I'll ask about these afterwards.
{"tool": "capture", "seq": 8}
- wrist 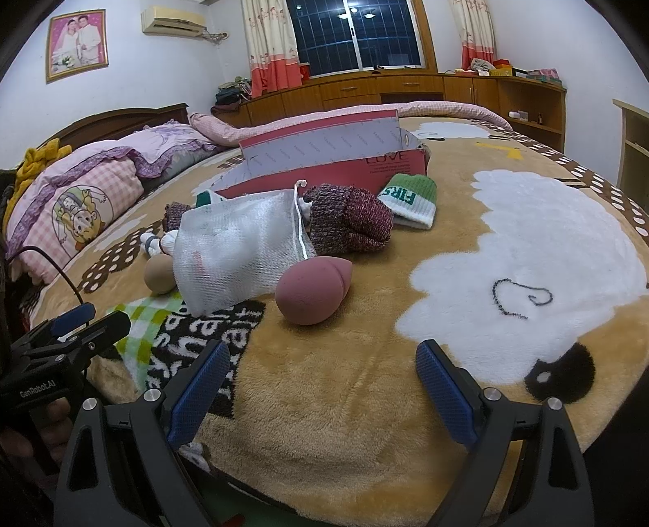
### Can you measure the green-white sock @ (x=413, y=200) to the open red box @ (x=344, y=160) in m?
A straight line from the green-white sock @ (x=413, y=200) to the open red box @ (x=344, y=160) would be 0.083 m long.

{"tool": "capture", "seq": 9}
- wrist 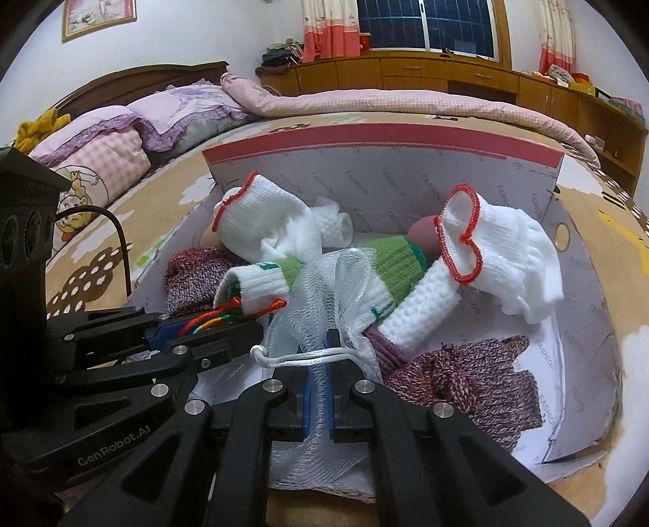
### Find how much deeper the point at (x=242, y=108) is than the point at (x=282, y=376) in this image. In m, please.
Taking the point at (x=282, y=376) as the reference, the point at (x=242, y=108) is farther away by 0.870 m.

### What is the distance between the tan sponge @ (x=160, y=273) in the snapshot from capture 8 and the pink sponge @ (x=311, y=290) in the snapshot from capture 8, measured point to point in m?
The direct distance between the tan sponge @ (x=160, y=273) in the snapshot from capture 8 and the pink sponge @ (x=311, y=290) in the snapshot from capture 8 works out to 0.160 m.

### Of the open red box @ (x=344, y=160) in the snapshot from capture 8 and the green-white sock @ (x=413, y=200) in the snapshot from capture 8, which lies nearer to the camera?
Weighing the open red box @ (x=344, y=160) in the snapshot from capture 8 against the green-white sock @ (x=413, y=200) in the snapshot from capture 8 for camera distance, the nearer is the green-white sock.

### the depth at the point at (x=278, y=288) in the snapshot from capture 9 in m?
The range from the camera to the point at (x=278, y=288) in the snapshot from capture 9 is 0.125 m.

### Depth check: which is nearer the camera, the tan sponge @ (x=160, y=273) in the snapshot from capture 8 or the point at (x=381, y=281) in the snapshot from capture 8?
Comparing the tan sponge @ (x=160, y=273) in the snapshot from capture 8 and the point at (x=381, y=281) in the snapshot from capture 8, the smaller distance from the camera belongs to the point at (x=381, y=281) in the snapshot from capture 8.

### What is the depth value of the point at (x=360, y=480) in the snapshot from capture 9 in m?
From where the picture was taken, the point at (x=360, y=480) in the snapshot from capture 9 is about 0.078 m away.

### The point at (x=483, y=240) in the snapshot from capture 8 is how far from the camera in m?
Seen from the camera, the point at (x=483, y=240) in the snapshot from capture 8 lies at a depth of 0.173 m.

